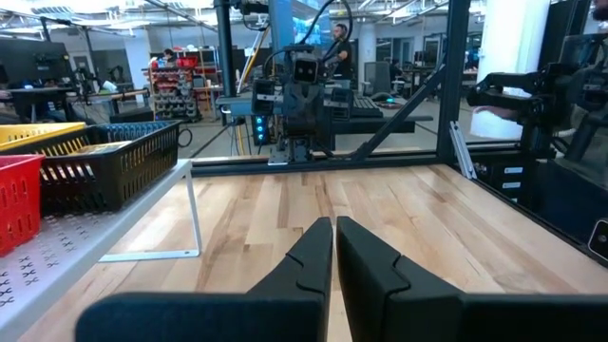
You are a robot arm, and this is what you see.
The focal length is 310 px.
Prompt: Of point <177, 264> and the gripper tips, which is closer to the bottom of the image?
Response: point <177, 264>

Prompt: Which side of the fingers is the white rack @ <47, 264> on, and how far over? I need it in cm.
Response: 16.9 centimeters left

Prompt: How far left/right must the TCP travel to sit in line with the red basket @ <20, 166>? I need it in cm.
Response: 19.9 centimeters left

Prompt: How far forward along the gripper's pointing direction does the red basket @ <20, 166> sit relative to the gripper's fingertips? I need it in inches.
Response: 3.7 inches

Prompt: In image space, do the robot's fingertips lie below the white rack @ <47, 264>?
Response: no

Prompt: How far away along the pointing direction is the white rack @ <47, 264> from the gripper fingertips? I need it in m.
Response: 0.059 meters

